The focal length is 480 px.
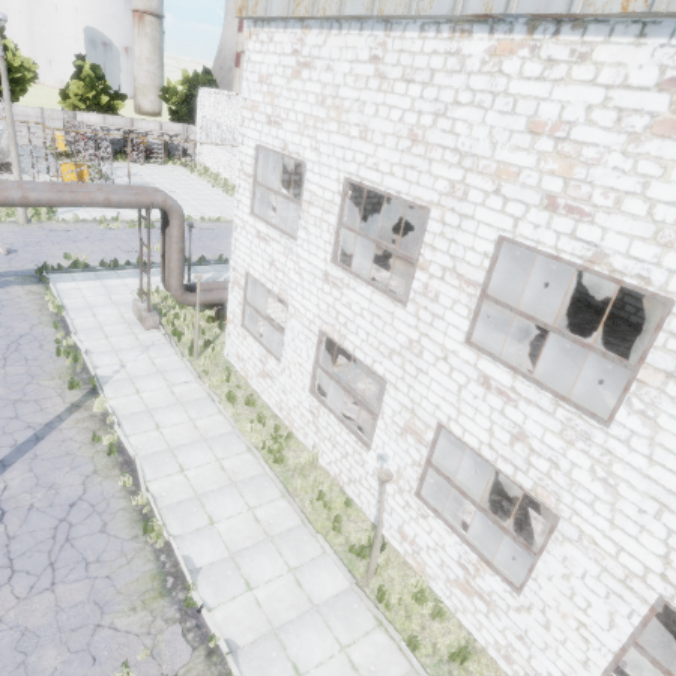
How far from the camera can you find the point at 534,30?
7.35 m

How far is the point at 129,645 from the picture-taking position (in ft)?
28.7

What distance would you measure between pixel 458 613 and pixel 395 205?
15.0 meters

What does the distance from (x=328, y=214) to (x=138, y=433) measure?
828 cm

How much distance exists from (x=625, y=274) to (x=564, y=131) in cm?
230

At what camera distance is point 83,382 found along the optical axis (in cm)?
1559

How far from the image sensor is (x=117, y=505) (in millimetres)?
11500

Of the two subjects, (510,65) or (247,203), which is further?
(247,203)

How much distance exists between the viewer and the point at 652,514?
6.92 metres

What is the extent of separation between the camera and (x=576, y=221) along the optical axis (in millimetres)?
7233

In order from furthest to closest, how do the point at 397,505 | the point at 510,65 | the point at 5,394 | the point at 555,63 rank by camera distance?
the point at 5,394 > the point at 397,505 > the point at 510,65 > the point at 555,63

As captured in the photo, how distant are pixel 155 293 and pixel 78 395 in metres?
7.91

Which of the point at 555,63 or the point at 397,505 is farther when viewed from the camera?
the point at 397,505

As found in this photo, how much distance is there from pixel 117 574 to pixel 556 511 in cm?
876

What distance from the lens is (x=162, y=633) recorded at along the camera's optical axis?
9.05 meters

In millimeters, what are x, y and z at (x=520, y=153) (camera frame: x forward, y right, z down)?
(7789, 2915, -2939)

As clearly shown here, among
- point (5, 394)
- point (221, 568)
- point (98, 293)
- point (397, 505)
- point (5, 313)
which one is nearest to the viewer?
point (221, 568)

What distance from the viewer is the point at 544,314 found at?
14.8m

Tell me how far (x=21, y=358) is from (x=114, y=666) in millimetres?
11548

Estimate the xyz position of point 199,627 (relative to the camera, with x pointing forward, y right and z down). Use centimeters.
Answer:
(927, -273, 567)

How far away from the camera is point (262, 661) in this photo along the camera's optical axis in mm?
8899

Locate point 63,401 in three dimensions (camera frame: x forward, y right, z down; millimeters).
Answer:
(14565, -8391, 1963)

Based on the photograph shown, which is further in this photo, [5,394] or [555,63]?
[5,394]
